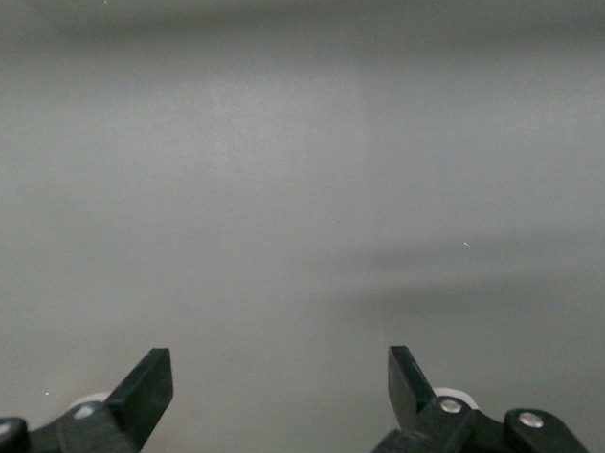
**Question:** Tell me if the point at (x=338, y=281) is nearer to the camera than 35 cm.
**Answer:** no

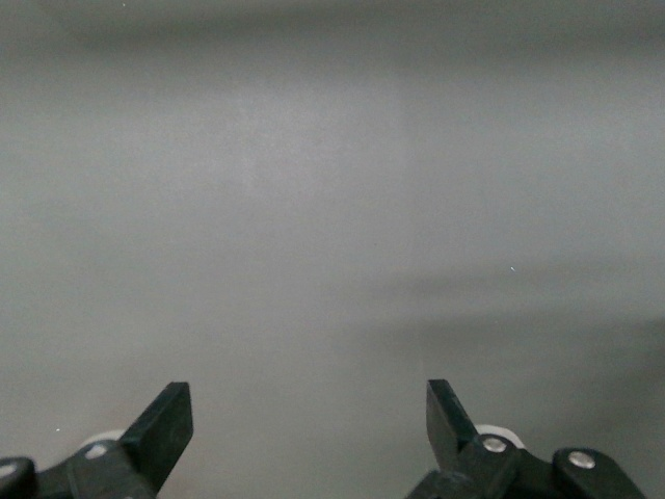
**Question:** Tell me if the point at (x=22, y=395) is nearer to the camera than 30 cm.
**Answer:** no

